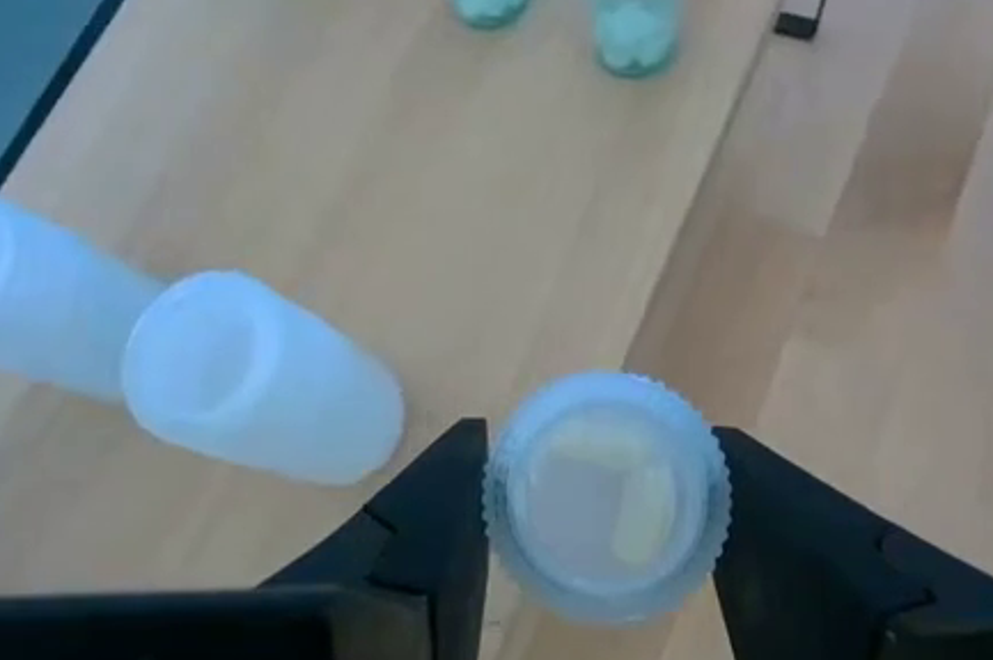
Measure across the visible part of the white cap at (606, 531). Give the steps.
True span ≈ 3.1 cm
Endpoints: (606, 372), (606, 622)
Span in pixels = 622 - 372 = 250 px
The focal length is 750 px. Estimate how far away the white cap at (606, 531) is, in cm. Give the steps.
Depth = focal length · true span / span in pixels = 750 · 3.1 / 250 = 9.3 cm
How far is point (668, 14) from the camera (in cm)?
18.8
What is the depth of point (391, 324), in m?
0.19
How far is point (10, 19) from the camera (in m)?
1.58
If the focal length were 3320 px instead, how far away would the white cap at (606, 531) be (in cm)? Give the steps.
Depth = focal length · true span / span in pixels = 3320 · 3.1 / 250 = 41.2 cm
